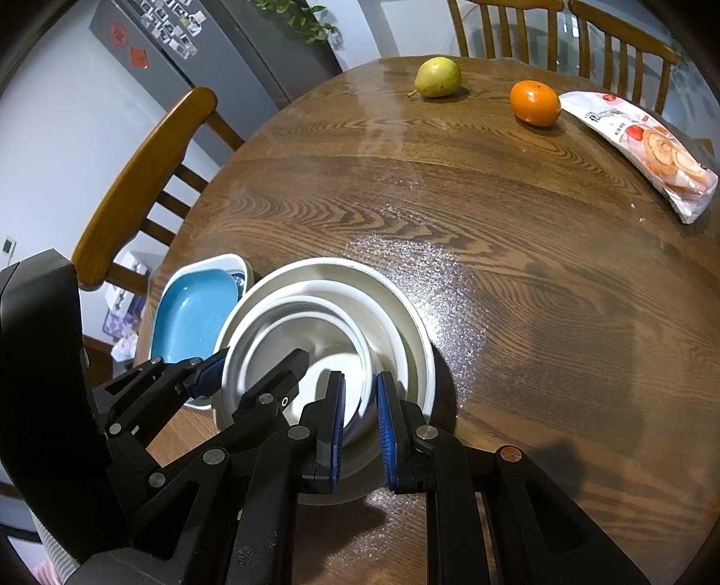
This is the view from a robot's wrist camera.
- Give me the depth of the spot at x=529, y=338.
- Looks like 16.1 centimeters.
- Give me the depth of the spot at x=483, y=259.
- Looks like 19.1 centimeters.
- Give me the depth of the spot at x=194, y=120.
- Looks like 37.8 centimeters.
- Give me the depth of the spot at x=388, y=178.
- Looks like 24.8 centimeters.
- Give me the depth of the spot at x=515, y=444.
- Looks like 14.0 centimeters.
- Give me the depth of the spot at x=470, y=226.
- Looks like 20.3 centimeters.
